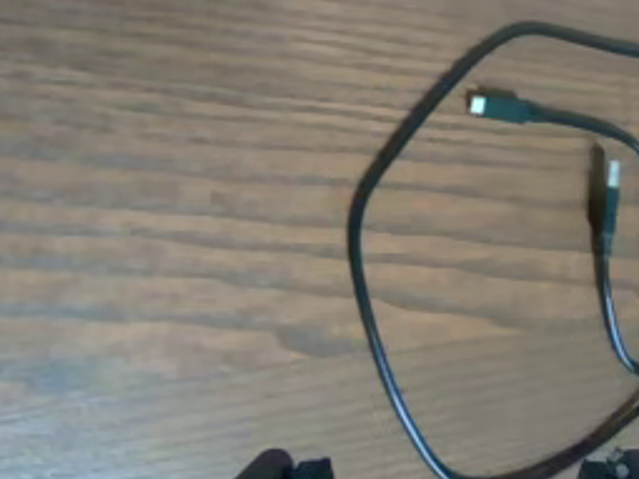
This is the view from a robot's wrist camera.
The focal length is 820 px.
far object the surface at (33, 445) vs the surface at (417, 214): surface at (417, 214)
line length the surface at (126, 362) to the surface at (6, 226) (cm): 5.5
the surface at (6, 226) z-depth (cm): 26.0
